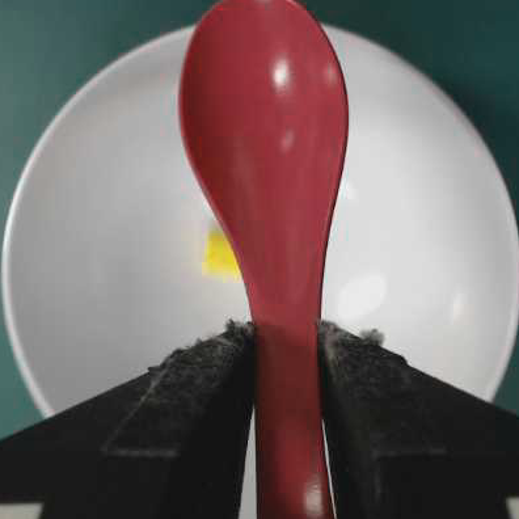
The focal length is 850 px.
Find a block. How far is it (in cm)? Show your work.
Position in the image: (216, 254)
Opposite edges: (208, 234), (224, 277)
Apparent size = √((224 − 208)² + (277 − 234)²) = 46 px
Real size ≈ 1.6 cm
Depth = focal length × real size ÷ apparent size = 850 × 1.6 ÷ 46 = 29.6 cm
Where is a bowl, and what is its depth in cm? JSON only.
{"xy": [438, 227], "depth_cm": 27.7}
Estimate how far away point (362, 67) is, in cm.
25.2
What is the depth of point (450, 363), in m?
0.263
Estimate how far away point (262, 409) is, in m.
0.159
